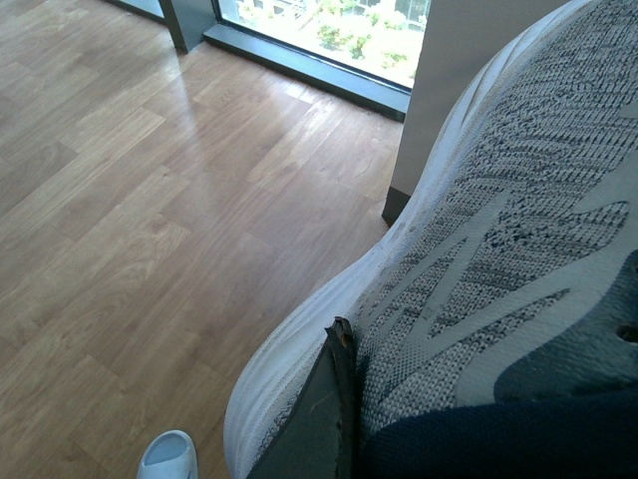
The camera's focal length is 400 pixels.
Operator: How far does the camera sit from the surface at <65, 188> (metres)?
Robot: The camera is 0.753m from the surface at <65, 188>.
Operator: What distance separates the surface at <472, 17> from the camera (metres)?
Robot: Its depth is about 0.109m.
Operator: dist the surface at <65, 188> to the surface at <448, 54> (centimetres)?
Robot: approx 81.8cm
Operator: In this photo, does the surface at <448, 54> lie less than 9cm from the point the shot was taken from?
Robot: No.
